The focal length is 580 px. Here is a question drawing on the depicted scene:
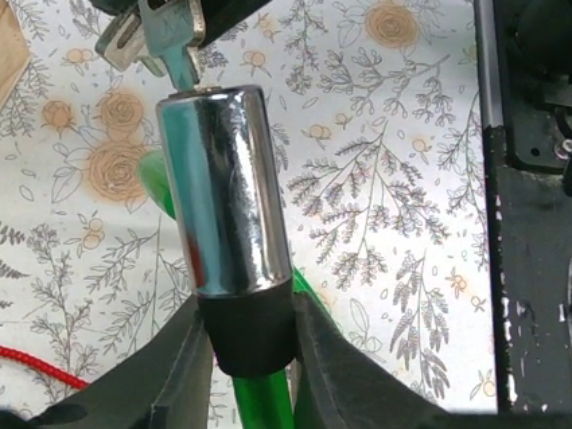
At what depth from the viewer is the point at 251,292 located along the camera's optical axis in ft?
0.366

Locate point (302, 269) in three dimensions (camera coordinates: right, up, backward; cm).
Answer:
(0.9, -3.3, -34.7)

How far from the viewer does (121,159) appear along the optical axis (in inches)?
13.96

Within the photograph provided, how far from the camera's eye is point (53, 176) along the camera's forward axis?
343 mm

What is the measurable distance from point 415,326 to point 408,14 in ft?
0.753

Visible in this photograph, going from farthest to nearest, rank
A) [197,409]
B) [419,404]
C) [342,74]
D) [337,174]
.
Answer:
[342,74], [337,174], [197,409], [419,404]

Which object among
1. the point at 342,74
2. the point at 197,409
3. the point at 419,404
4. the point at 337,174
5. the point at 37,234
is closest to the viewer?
the point at 419,404

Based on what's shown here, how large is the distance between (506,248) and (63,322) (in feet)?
0.895

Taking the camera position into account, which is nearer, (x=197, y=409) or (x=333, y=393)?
(x=333, y=393)

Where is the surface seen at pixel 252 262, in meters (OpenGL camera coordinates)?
(-0.007, -0.009, -0.111)

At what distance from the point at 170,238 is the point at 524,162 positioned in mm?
236

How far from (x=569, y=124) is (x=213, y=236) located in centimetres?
36.6

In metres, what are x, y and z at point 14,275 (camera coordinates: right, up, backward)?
(-0.154, -0.034, -0.319)

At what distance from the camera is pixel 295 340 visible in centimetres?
12.1

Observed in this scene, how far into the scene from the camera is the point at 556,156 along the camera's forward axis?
1.296 ft

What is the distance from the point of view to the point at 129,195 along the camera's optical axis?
0.347 m

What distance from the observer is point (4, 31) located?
0.325 m

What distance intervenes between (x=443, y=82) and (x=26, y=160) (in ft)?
0.928

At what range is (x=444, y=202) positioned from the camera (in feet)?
1.245

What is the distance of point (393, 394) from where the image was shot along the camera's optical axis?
83mm

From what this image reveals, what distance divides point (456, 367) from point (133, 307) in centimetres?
19.1

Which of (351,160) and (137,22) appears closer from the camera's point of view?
(137,22)

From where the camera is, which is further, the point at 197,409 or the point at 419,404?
the point at 197,409
